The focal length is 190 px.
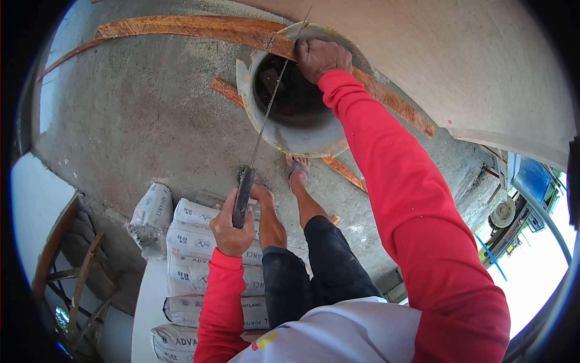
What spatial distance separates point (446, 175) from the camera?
1.22 metres

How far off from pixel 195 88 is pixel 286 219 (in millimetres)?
854

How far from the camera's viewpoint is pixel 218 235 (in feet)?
0.97

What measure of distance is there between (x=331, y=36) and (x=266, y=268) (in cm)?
67.4

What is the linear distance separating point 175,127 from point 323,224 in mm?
736

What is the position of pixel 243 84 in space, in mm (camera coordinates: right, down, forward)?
(-105, -197, 330)

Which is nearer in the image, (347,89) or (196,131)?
(347,89)

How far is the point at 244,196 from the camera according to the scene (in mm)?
291

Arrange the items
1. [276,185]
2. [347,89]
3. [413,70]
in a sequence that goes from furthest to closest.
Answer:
[276,185], [413,70], [347,89]

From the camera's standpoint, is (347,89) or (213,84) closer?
(347,89)

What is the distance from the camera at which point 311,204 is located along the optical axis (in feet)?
2.43

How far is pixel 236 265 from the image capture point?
32.1cm

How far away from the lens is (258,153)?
0.84 m

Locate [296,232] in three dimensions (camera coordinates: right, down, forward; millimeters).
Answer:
(4, 326, 1171)

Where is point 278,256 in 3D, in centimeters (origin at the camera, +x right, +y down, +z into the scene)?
(-5.7, 24.5, 57.6)

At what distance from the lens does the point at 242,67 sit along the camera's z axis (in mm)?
308

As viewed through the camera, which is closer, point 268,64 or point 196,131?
point 268,64

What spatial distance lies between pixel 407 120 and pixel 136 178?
1.23m

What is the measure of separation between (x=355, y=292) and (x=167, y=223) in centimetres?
82.4

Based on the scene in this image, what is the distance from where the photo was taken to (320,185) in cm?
100.9

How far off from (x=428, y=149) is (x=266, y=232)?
45.40 inches

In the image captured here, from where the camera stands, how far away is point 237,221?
30.7 centimetres

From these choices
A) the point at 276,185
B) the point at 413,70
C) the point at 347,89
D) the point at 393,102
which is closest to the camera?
the point at 347,89
